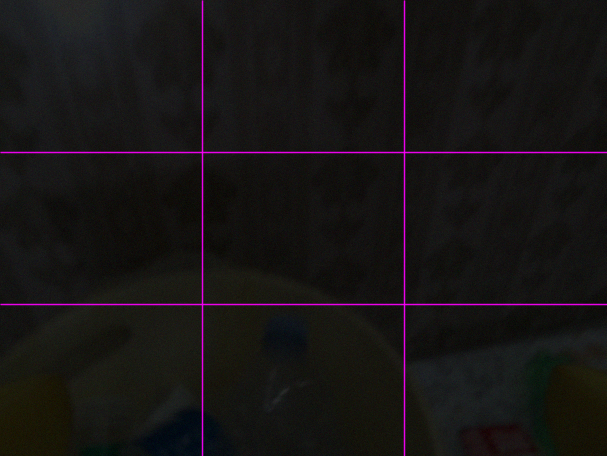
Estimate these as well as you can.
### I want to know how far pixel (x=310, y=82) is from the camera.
39.8 cm

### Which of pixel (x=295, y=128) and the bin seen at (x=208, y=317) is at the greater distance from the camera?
pixel (x=295, y=128)

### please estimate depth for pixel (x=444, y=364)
64.2 cm

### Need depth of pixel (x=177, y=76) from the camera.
36.6 cm

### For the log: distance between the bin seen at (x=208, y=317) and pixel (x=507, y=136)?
34.9 cm

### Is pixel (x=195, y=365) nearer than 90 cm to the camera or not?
yep

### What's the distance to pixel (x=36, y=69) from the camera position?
33.7 cm

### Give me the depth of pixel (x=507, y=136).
48.5 cm

